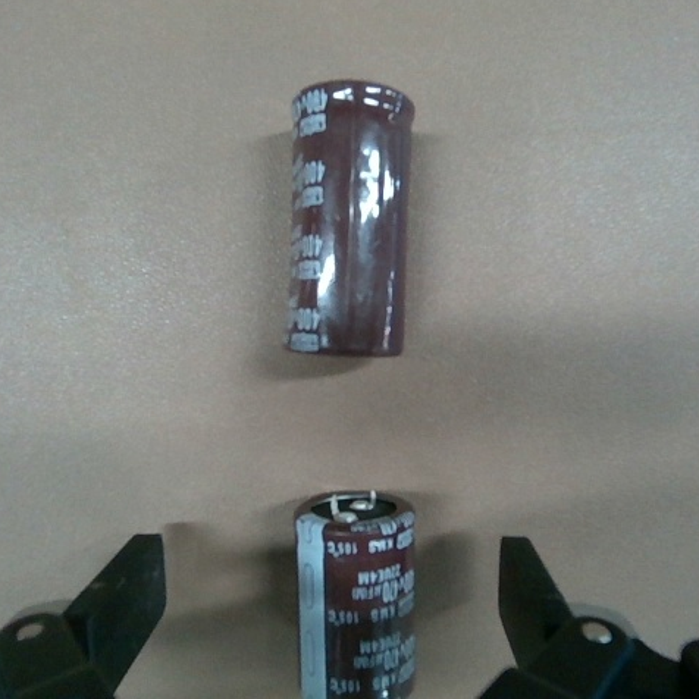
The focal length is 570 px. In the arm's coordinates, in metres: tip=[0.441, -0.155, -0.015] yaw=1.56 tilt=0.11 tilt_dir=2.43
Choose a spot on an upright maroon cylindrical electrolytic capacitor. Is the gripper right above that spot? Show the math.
Upright maroon cylindrical electrolytic capacitor: pixel (356, 596)
Spot straight below the gripper: (331, 568)
Offset right in the image ≈ 0.005 m
Offset up in the image ≈ 0.007 m (as if seen from straight overhead; perspective puts the point's pixel below the landing spot)
Image right, in the arm's axes = (cos(yaw), sin(yaw)) = (cos(1.56), sin(1.56)) = (0.011, 1.000)
Image up, in the arm's axes = (-sin(yaw), cos(yaw)) = (-1.000, 0.011)
Move = offset right × image right + offset up × image up = 0.005 × (0.011, 1.000) + 0.007 × (-1.000, 0.011) = (-0.007, 0.005) m
Target = tip + move = (0.441, -0.155) + (-0.007, 0.005) = (0.434, -0.150) m
Distance to move = √((-0.007)² + 0.005²) = 0.009 m
Lined up (within 0.02 m)? 0.009 < 0.02, so yes
